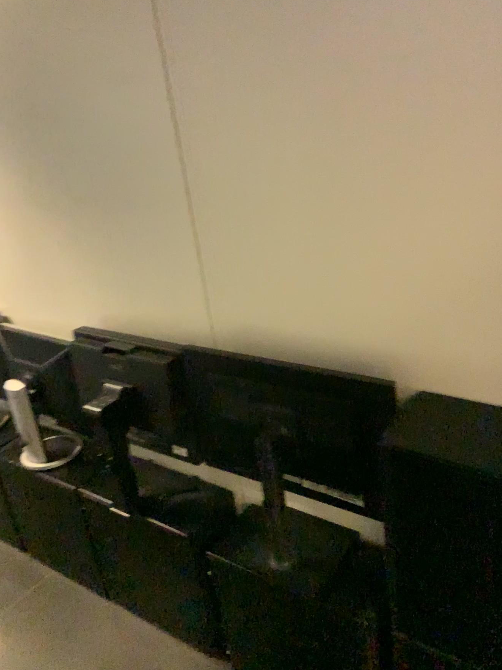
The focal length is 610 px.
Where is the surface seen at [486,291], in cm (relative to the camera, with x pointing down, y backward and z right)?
(-8, -110, 43)

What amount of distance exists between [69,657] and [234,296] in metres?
1.27

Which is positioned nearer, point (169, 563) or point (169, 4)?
point (169, 4)

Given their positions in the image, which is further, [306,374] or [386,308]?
[306,374]

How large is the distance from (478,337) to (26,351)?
4.76 feet

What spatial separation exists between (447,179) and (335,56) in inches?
11.8

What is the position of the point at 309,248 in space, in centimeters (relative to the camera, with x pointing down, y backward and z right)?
(-18, -129, 12)

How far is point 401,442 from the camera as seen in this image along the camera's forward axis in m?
1.21

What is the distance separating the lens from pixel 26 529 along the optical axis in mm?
2347

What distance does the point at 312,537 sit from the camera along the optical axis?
155 centimetres

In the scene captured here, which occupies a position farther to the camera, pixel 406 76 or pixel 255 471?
pixel 255 471

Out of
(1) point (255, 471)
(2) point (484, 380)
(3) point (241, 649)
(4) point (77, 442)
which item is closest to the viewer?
(2) point (484, 380)

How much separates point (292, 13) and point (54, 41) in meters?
0.69

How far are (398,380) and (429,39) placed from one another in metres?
0.66

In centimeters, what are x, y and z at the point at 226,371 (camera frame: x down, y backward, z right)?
(9, -145, -6)

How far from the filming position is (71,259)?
1.81 meters

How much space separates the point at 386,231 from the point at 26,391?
135 cm

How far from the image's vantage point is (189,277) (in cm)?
154

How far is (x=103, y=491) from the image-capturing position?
1.83m

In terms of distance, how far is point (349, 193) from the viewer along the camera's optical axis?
1181 mm

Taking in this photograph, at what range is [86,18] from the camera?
140 cm

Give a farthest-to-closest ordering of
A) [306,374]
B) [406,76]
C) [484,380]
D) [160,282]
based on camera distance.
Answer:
[160,282] > [306,374] > [484,380] > [406,76]

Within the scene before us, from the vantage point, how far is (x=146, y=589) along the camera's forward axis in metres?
1.94
